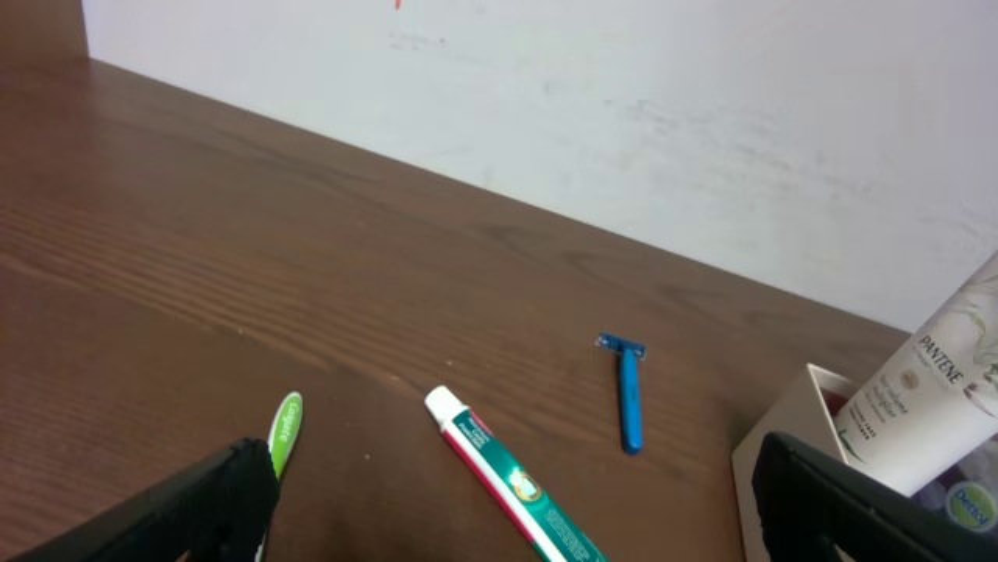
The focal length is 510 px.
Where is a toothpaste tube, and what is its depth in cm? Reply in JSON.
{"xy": [546, 525], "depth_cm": 25.4}
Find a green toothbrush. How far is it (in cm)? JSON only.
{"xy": [286, 426], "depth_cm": 26.1}
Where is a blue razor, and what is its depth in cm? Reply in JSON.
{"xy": [632, 350], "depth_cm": 40.2}
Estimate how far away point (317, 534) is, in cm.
23.2
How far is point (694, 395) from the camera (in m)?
0.402
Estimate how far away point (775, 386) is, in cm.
44.8
